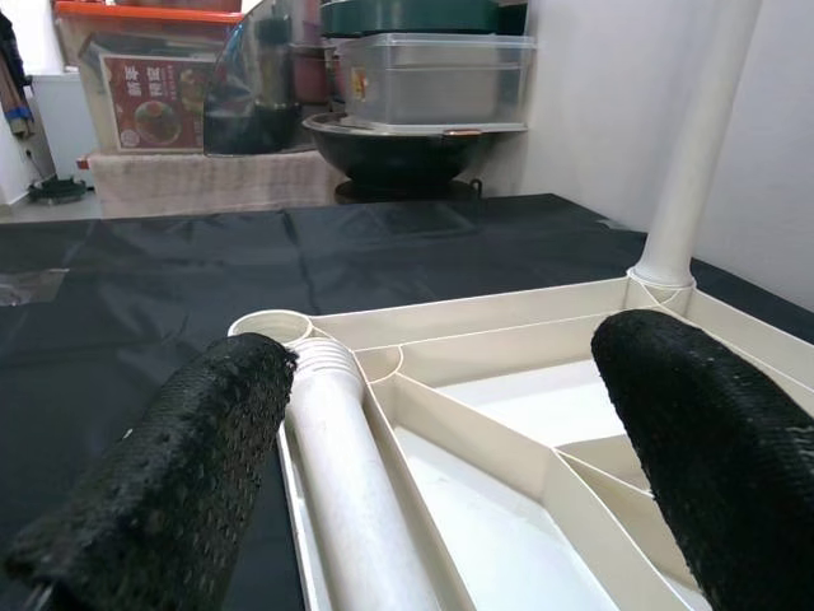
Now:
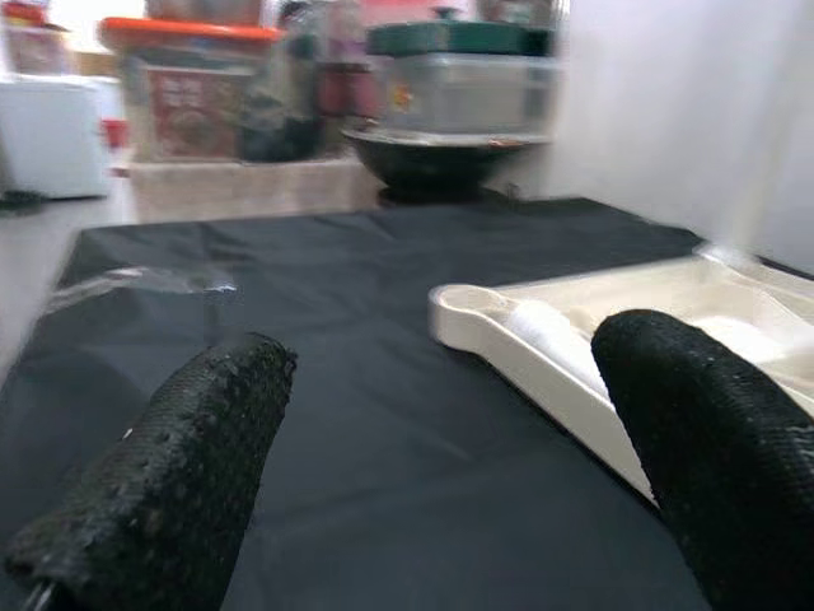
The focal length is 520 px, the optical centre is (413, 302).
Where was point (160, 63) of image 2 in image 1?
[119, 50]
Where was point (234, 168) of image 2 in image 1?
[198, 160]
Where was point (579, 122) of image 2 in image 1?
[554, 109]
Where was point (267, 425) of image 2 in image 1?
on the gripper
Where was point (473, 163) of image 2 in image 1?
[434, 155]
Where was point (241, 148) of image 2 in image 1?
[207, 139]
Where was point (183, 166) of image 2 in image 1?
[146, 157]
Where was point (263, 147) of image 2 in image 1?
[230, 137]
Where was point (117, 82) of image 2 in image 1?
[78, 70]
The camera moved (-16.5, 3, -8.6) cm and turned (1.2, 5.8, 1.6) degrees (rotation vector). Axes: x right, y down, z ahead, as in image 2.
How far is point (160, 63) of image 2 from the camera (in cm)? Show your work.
Same point in image 1: (119, 50)
Lens distortion: small
Corrected for the turn = (119, 50) rotated by (-1.2, -5.8, -1.6) degrees = (41, 57)
Parallax in x = 41 - 160 = -119 px
Pixels from centre = 41 - 413 = -372 px
Depth = (focal length · move right - pixels from centre · move ahead) / parallax = (520 · (-16.5) - (-372) · (-8.6)) / (-119) = (-8580 - 3199.2) / (-119) = -11779.2 / (-119) = 99.0 cm
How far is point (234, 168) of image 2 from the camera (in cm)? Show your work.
Same point in image 1: (198, 160)
Lens distortion: small
Corrected for the turn = (198, 160) rotated by (-1.2, -5.8, -1.6) degrees = (131, 172)
Parallax in x = 131 - 234 = -103 px
Pixels from centre = 131 - 413 = -282 px
Depth = (focal length · move right - pixels from centre · move ahead) / parallax = (520 · (-16.5) - (-282) · (-8.6)) / (-103) = (-8580 - 2425.2) / (-103) = -11005.2 / (-103) = 106.8 cm
